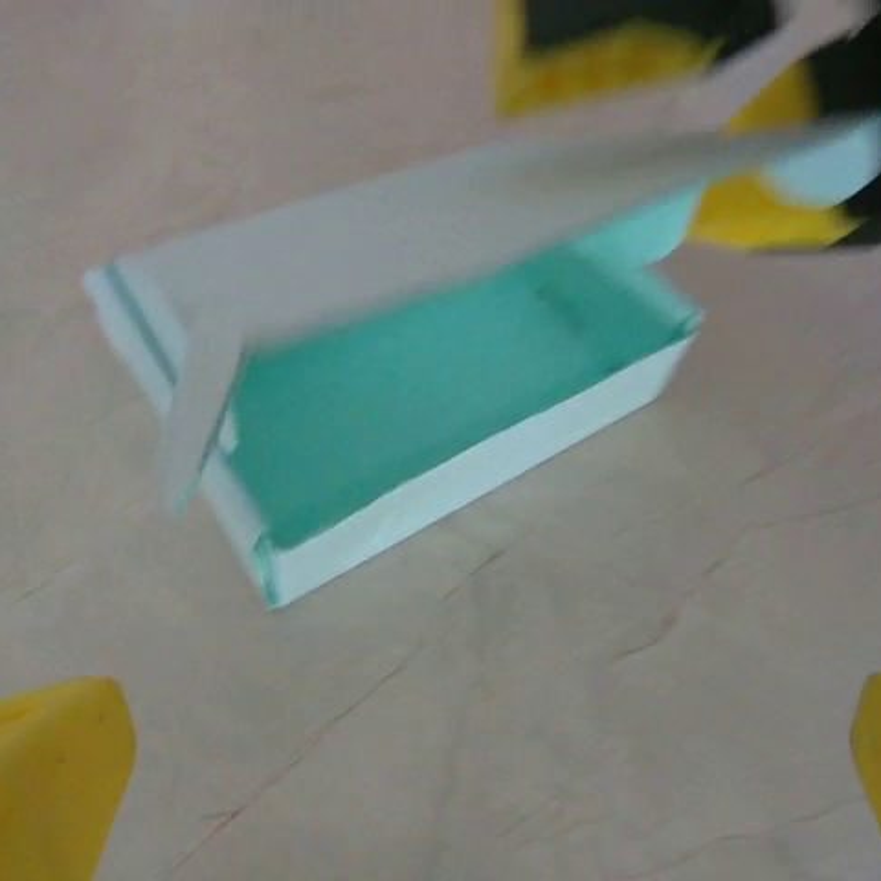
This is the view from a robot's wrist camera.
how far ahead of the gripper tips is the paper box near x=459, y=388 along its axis 163 mm
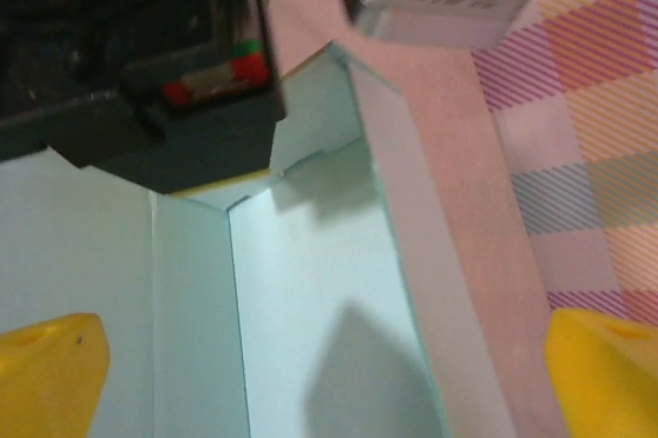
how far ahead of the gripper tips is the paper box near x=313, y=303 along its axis 81 mm
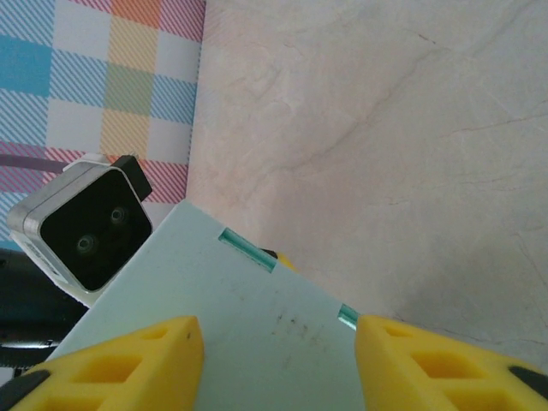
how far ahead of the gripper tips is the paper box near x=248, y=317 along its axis 12 mm
